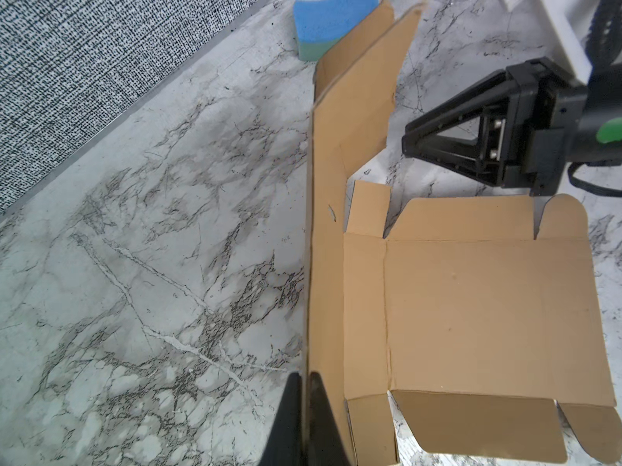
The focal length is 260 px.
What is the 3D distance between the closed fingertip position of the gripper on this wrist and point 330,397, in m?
0.039

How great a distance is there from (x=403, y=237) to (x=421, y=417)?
16.3cm

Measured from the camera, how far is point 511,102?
0.176m

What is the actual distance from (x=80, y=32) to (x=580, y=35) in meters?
0.465

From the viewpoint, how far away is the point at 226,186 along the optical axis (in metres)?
0.323

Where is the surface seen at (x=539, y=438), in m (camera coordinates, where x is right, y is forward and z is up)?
(0.190, 0.220, -0.161)

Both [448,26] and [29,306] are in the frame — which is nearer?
[29,306]

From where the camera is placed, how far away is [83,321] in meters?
0.294

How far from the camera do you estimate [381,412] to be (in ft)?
0.814

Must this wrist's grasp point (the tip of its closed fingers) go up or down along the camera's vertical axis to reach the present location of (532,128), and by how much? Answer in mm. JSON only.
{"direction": "up", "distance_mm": 116}

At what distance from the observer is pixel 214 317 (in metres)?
0.286

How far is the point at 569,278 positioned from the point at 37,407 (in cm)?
57.1

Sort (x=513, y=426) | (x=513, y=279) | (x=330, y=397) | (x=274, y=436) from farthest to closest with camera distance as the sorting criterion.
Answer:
(x=513, y=279) → (x=513, y=426) → (x=330, y=397) → (x=274, y=436)

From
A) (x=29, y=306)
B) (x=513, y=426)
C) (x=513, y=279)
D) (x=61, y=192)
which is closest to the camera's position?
(x=513, y=426)

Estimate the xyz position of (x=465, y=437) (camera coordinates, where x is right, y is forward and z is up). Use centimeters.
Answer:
(13.5, 23.1, -16.9)

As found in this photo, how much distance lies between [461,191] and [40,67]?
50.4cm

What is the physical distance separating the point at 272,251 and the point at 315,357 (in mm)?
214

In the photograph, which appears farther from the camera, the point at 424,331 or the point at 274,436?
the point at 424,331

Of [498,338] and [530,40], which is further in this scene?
[530,40]

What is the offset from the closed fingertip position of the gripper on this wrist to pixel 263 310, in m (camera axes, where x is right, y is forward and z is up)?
(-0.048, 0.192, -0.027)

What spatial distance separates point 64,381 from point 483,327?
451 mm

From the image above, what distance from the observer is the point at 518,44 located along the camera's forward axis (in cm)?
34.3

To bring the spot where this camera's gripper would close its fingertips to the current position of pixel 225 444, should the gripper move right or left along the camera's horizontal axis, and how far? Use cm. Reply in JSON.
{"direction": "left", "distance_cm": 8.3}

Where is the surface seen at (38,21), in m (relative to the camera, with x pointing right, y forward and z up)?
(-0.293, 0.275, 0.212)

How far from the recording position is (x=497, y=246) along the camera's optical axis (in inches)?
10.78

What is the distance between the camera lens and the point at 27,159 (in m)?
0.341

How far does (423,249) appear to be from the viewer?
0.931 ft
